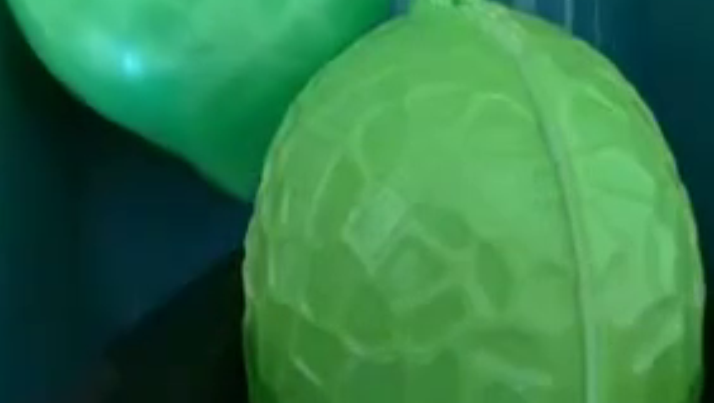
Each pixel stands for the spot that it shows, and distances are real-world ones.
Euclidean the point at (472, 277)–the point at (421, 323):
0.6 centimeters.
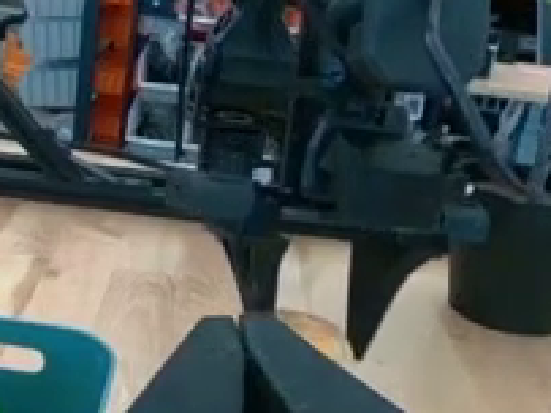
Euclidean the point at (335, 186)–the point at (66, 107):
223.9 centimeters.
